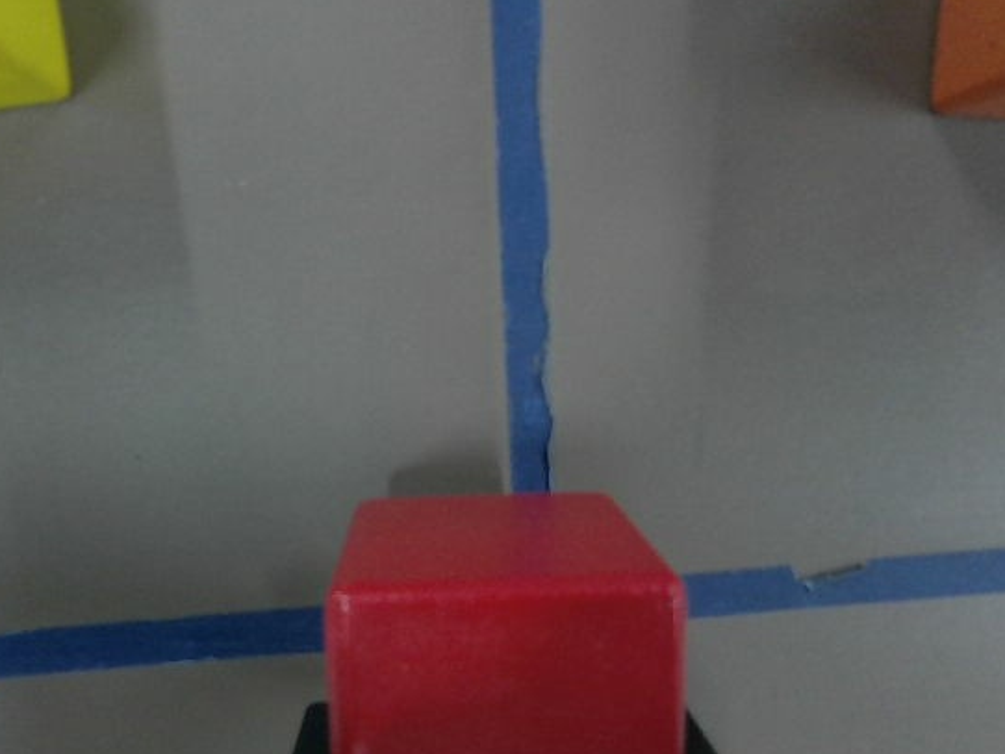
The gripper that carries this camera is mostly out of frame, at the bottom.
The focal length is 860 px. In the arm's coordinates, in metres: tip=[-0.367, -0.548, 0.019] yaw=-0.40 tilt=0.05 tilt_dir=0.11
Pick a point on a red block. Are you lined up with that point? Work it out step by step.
Red block: pixel (505, 630)
Where the gripper would land: (492, 748)
Offset right in the image ~ -0.003 m
Offset up in the image ~ 0.036 m
Image right, in the arm's axes = (cos(yaw), sin(yaw)) = (cos(-0.40), sin(-0.40)) = (0.921, -0.389)
Image up, in the arm's axes = (-sin(yaw), cos(yaw)) = (0.389, 0.921)
Move = offset right * image right + offset up * image up = -0.003 * (0.921, -0.389) + 0.036 * (0.389, 0.921) = (0.011, 0.034) m
New position = tip + move = (-0.367, -0.548) + (0.011, 0.034) = (-0.356, -0.514) m
Distance to move = sqrt(0.011**2 + 0.034**2) = 0.036 m
Lined up (within 0.02 m)? 0.036 >= 0.02, so no
